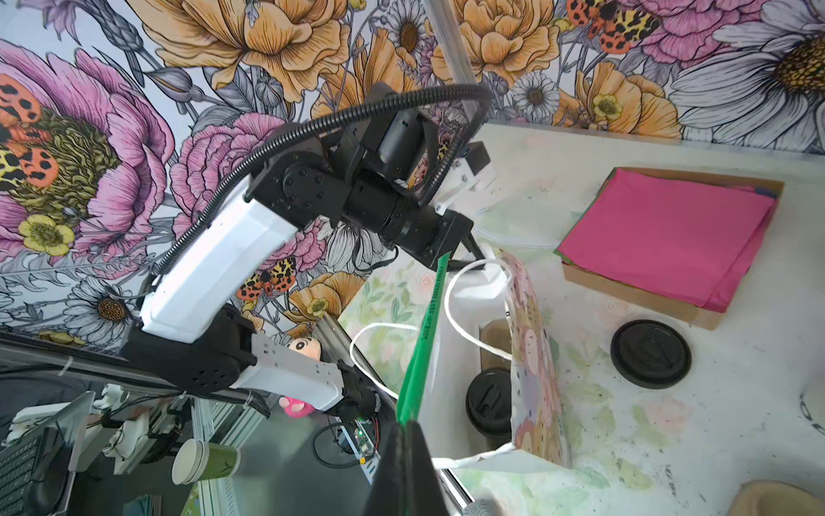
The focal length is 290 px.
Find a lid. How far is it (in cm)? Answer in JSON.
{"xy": [649, 350], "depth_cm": 40.6}
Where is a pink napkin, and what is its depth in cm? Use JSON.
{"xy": [668, 237], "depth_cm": 44.9}
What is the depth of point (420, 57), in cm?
72.2
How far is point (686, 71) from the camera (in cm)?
48.5
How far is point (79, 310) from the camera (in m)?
0.52
